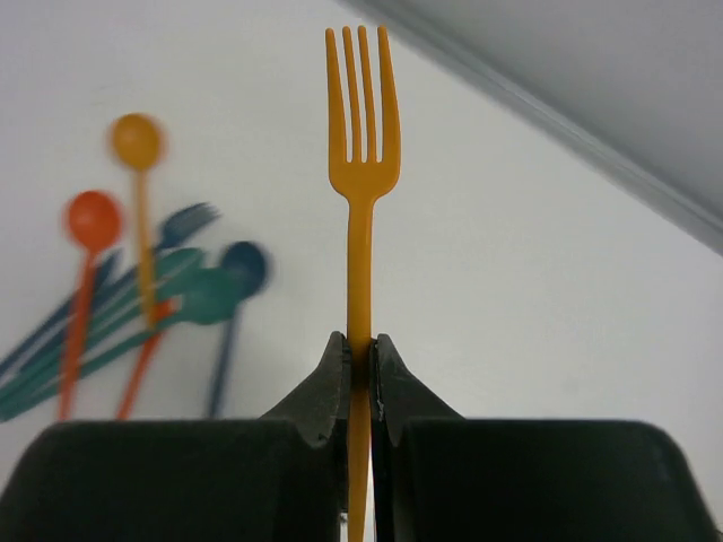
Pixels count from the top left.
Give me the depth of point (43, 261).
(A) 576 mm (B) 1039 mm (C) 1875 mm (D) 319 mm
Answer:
(D) 319 mm
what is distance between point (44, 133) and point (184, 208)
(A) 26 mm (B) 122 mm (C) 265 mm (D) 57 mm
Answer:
(B) 122 mm
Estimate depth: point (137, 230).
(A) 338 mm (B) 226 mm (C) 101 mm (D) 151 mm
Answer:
(A) 338 mm
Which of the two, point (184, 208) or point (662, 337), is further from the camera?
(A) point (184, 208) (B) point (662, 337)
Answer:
(B) point (662, 337)
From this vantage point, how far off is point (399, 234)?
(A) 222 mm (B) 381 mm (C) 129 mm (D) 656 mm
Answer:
(B) 381 mm
